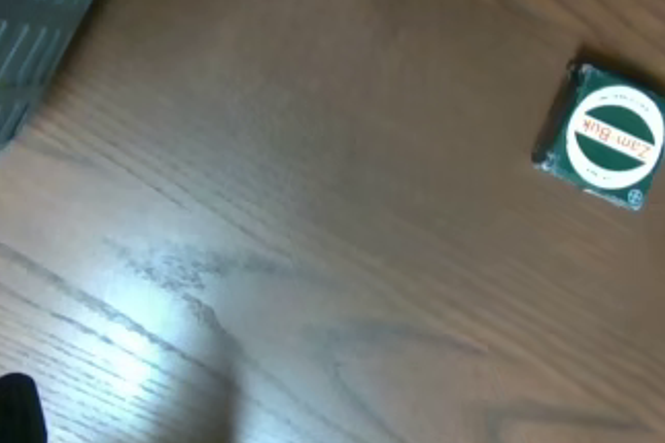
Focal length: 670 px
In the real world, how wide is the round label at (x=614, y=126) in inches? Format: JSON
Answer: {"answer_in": 2.1}
